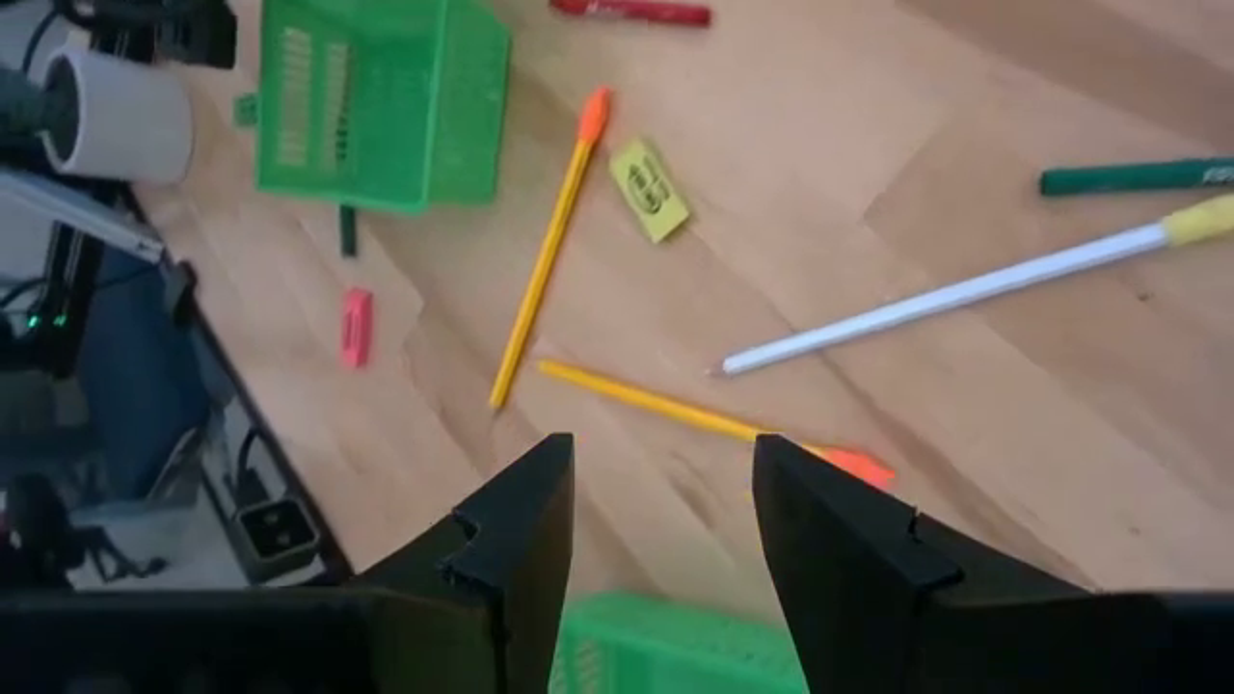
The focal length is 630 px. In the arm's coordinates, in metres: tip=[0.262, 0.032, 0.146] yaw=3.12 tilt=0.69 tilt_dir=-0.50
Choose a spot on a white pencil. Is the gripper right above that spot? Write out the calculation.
White pencil: at (1202, 222)
Spot straight below the gripper: (884, 382)
Gap right in the image: about 0.085 m
Gap up in the image: about 0.052 m
Image right, in the arm's axes = (cos(yaw), sin(yaw)) = (cos(3.12), sin(3.12)) = (-1.000, 0.022)
Image up, in the arm's axes = (-sin(yaw), cos(yaw)) = (-0.022, -1.000)
Move = gap right * image right + gap up * image up = 0.085 * (-1.000, 0.022) + 0.052 * (-0.022, -1.000) = (-0.086, -0.050) m
Goal = tip + move = (0.262, 0.032) + (-0.086, -0.050) = (0.176, -0.018) m
Length of the move = sqrt((-0.086)^2 + (-0.050)^2) = 0.099 m
Lined up (within 0.02 m)? 0.099 >= 0.02, so no
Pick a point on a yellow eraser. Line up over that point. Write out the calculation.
Yellow eraser: at (637, 166)
Spot straight below the gripper: (884, 382)
Gap right in the image: about -0.104 m
Gap up in the image: about 0.091 m
Image right, in the arm's axes = (cos(yaw), sin(yaw)) = (cos(3.12), sin(3.12)) = (-1.000, 0.022)
Image up, in the arm's axes = (-sin(yaw), cos(yaw)) = (-0.022, -1.000)
Move = gap right * image right + gap up * image up = -0.104 * (-1.000, 0.022) + 0.091 * (-0.022, -1.000) = (0.102, -0.093) m
Goal = tip + move = (0.262, 0.032) + (0.102, -0.093) = (0.364, -0.061) m
Length of the move = sqrt(0.102^2 + (-0.093)^2) = 0.138 m
Already lined up (within 0.02 m)? 0.138 >= 0.02, so no
